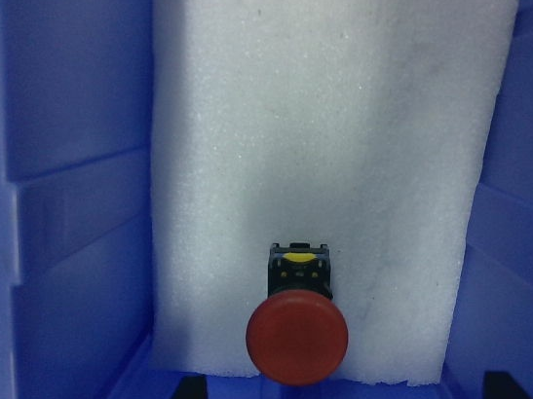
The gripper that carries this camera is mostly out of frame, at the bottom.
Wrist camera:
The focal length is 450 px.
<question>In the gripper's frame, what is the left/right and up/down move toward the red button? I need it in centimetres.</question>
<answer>left: 1.6 and up: 1.6</answer>
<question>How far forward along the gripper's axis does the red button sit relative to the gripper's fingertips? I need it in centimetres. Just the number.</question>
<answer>0.6</answer>
